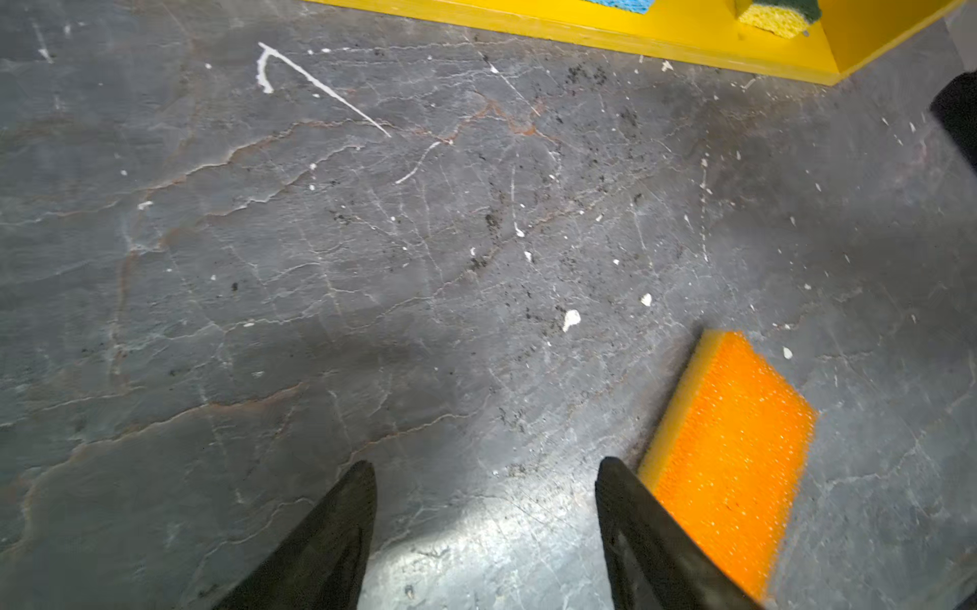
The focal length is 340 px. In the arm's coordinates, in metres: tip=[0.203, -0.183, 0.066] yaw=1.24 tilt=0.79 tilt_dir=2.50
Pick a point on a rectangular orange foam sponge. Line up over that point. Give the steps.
Rectangular orange foam sponge: at (720, 468)
Where the gripper would land: (444, 452)
Gap right in the image ≈ 0.130 m
Gap up in the image ≈ -0.010 m
Image right, in the arm's axes = (cos(yaw), sin(yaw)) = (cos(1.24), sin(1.24)) = (0.325, 0.946)
Image up, in the arm's axes = (-sin(yaw), cos(yaw)) = (-0.946, 0.325)
Move = gap right · image right + gap up · image up = 0.130 · (0.325, 0.946) + (-0.010) · (-0.946, 0.325) = (0.052, 0.120) m
New position = tip + move = (0.203, -0.183) + (0.052, 0.120) = (0.255, -0.063) m
Distance to move = √(0.052² + 0.120²) = 0.131 m
Lined up to begin with (within 0.02 m)? 0.131 ≥ 0.02, so no
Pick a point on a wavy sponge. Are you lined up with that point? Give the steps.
Wavy sponge: at (788, 22)
Where the gripper would land: (444, 452)
Gap right in the image ≈ 0.260 m
Gap up in the image ≈ 0.285 m
Image right, in the arm's axes = (cos(yaw), sin(yaw)) = (cos(1.24), sin(1.24)) = (0.325, 0.946)
Image up, in the arm's axes = (-sin(yaw), cos(yaw)) = (-0.946, 0.325)
Move = gap right · image right + gap up · image up = 0.260 · (0.325, 0.946) + 0.285 · (-0.946, 0.325) = (-0.185, 0.339) m
New position = tip + move = (0.203, -0.183) + (-0.185, 0.339) = (0.018, 0.156) m
Distance to move = √((-0.185)² + 0.339²) = 0.386 m
Lined up (within 0.02 m)? 0.386 ≥ 0.02, so no
